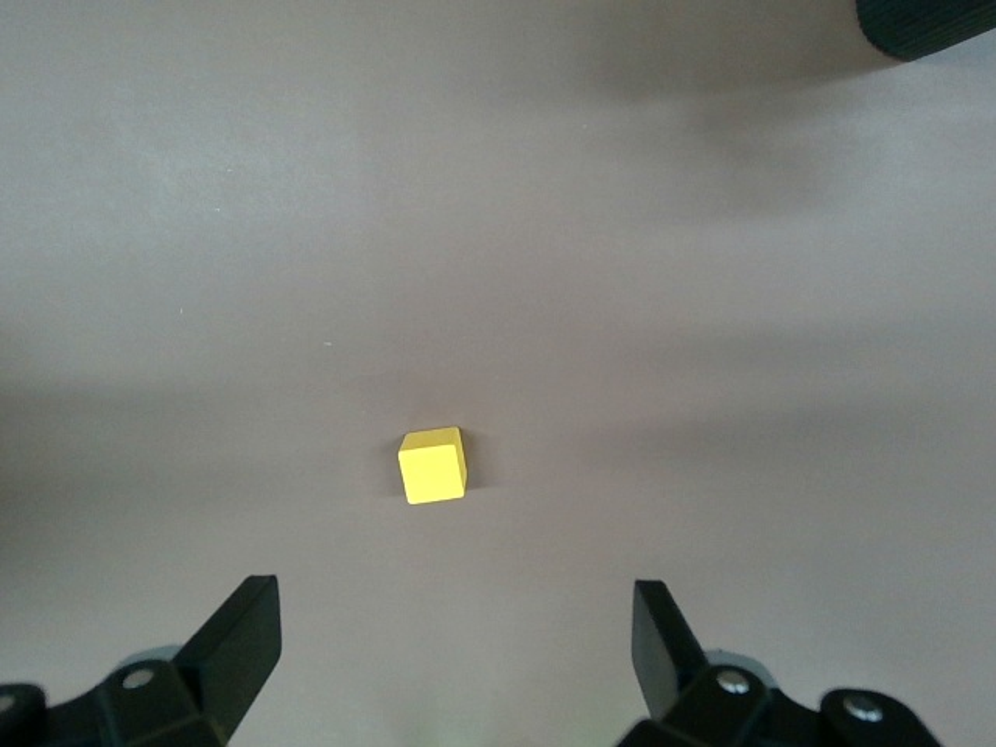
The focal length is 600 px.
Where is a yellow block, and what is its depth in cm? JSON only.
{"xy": [430, 458], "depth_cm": 49.6}
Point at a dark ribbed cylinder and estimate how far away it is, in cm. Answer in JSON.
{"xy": [911, 30], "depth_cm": 42.3}
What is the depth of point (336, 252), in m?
0.52
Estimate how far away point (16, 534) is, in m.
0.58
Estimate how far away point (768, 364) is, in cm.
53.7
